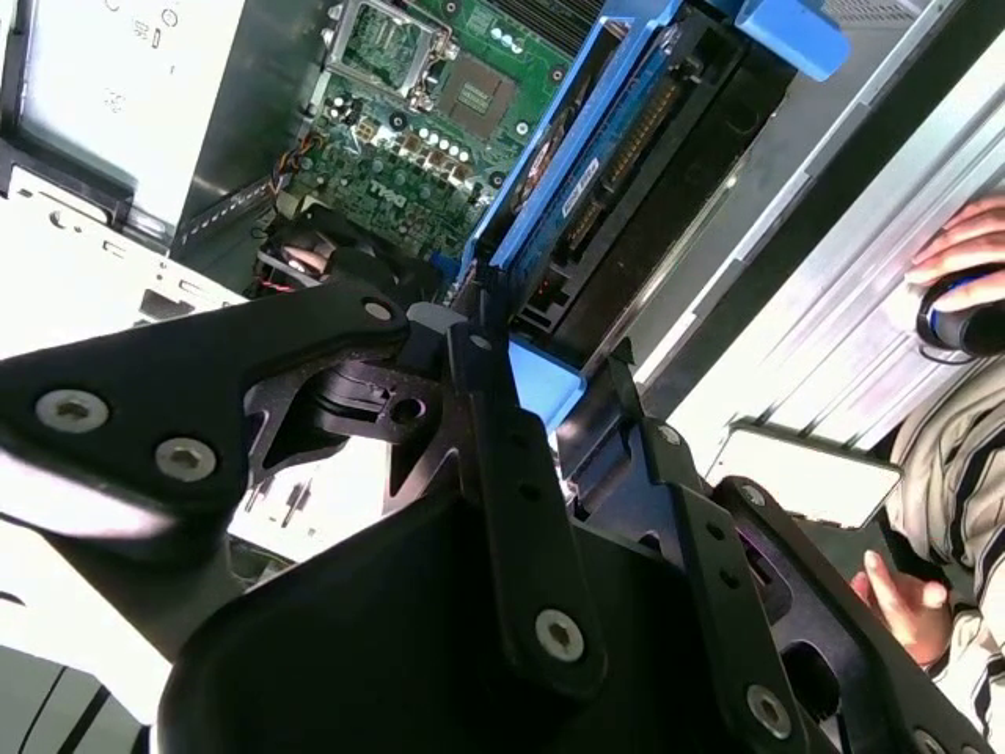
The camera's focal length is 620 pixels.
How wide should I open the fingers to get around the square chip at pixel (476,98)? A rough figure will do. Answer: 0.04 m
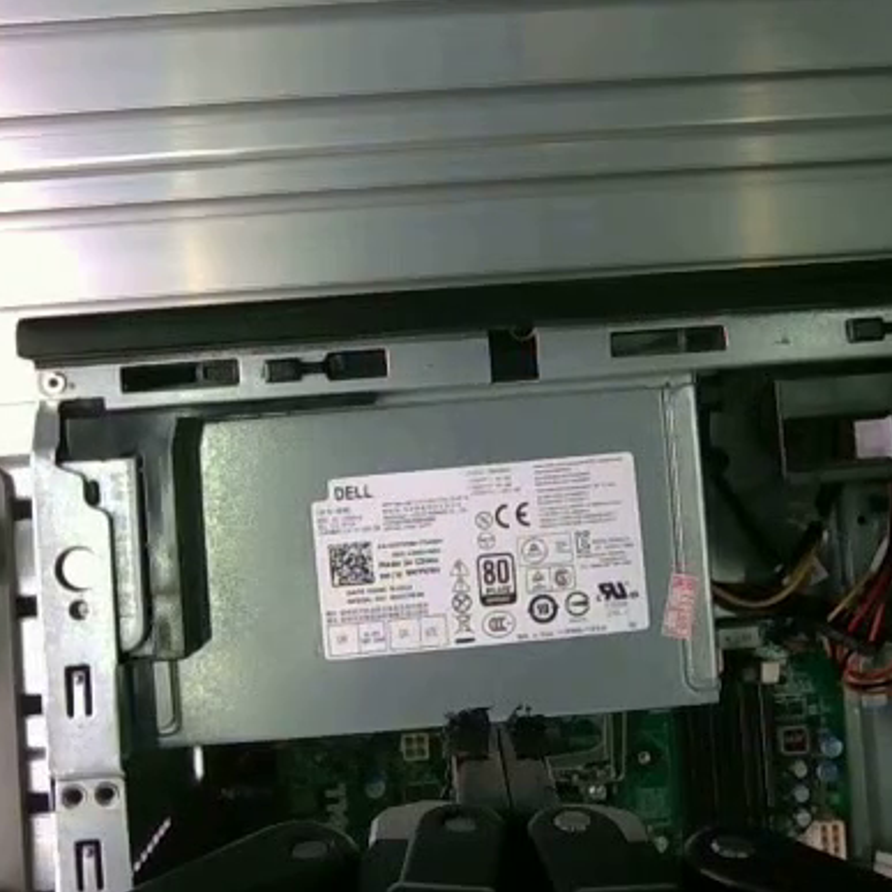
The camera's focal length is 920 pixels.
How wide should I open the fingers to get around the grey power-supply box at pixel (420,558)? A rough figure will do. Answer: 0.08 m
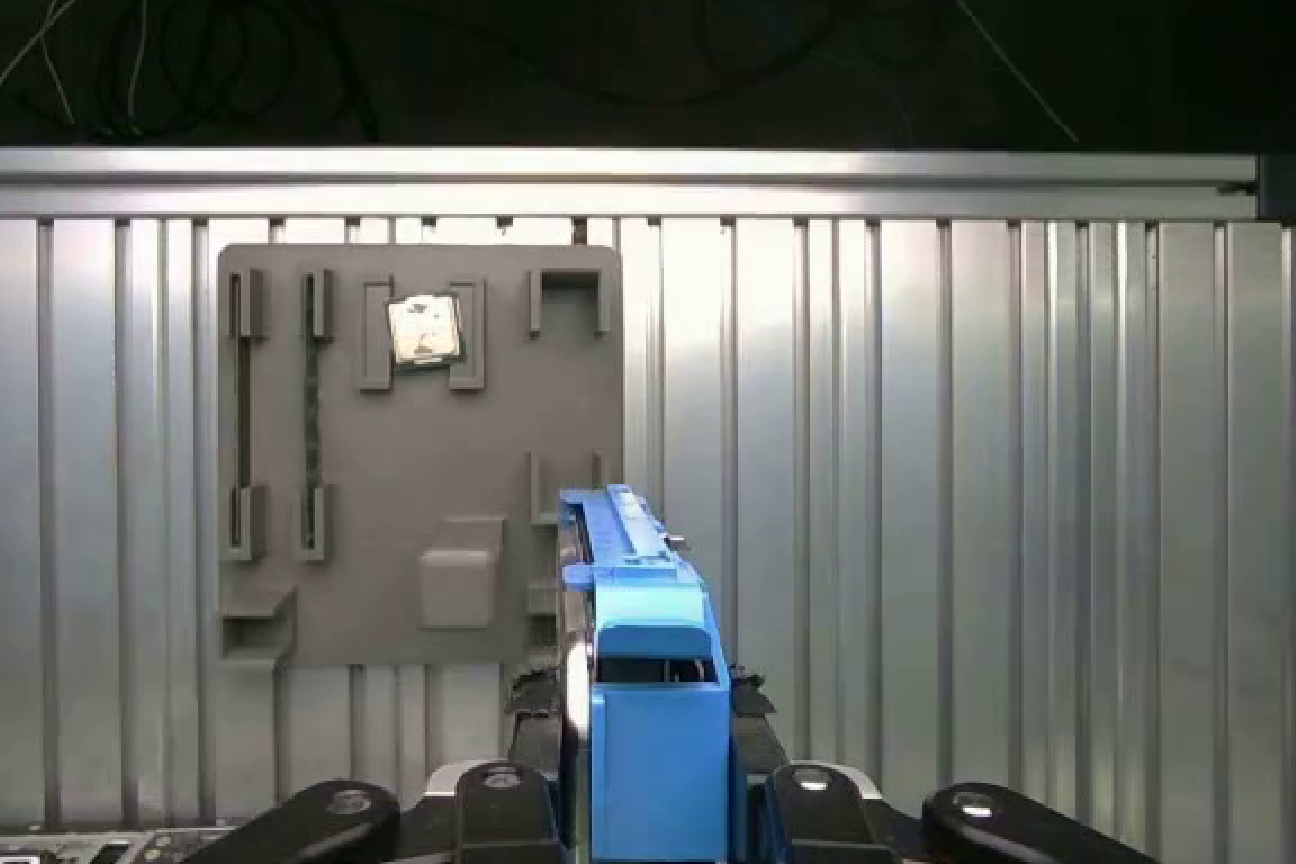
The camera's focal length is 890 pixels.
How wide should I open the fingers to get around the grey parts tray at pixel (419,392)? A rough figure will do. Answer: 0.20 m
